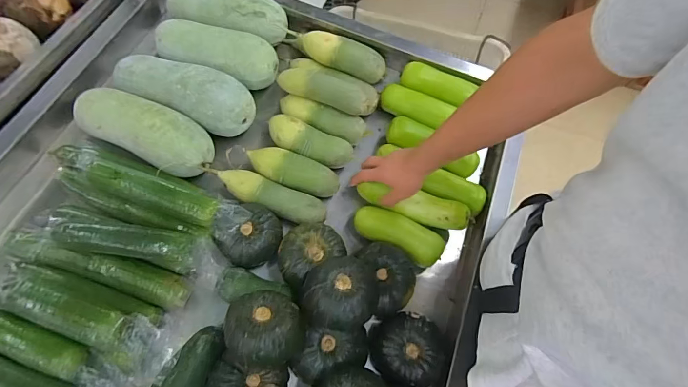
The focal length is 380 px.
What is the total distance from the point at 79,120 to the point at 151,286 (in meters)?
0.317

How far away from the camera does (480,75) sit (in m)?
0.792

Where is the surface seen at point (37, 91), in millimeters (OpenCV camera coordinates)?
(-573, -191, 712)

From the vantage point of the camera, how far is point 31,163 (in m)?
0.678

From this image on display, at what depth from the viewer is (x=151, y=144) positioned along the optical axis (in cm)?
62.2

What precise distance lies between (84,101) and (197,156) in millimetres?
211

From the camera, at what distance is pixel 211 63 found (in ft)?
2.344

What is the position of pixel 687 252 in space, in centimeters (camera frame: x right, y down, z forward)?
(21.6, 3.7, 23.9)

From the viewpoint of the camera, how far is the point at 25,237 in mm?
586

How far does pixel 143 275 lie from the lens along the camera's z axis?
0.587 m

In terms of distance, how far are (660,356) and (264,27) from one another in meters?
0.766

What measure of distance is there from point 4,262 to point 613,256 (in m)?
0.777

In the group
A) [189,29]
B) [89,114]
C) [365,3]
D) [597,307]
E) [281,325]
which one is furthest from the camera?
[365,3]

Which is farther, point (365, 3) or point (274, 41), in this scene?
point (365, 3)

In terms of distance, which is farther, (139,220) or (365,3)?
(365,3)

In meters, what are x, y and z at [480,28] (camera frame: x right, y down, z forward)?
(0.788, -0.953, 2.191)

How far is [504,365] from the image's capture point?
0.437 meters

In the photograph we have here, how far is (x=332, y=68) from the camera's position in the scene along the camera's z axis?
30.06 inches

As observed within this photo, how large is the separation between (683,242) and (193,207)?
0.573 m

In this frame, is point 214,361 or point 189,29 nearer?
point 214,361

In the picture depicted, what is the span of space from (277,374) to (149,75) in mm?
543

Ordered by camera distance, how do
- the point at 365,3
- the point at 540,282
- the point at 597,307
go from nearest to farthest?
the point at 597,307 → the point at 540,282 → the point at 365,3

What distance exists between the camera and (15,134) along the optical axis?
68.2 centimetres
